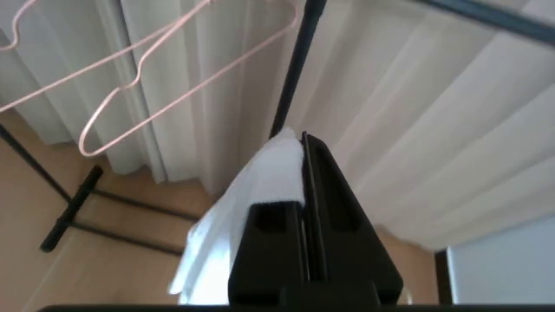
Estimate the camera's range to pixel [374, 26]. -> approximately 573 millimetres
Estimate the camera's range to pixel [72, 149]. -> approximately 1366 millimetres
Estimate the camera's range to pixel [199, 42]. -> approximately 665 millimetres
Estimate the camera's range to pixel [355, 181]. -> approximately 1057 millimetres
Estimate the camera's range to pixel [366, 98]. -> approximately 707 millimetres
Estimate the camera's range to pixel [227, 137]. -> approximately 1027 millimetres
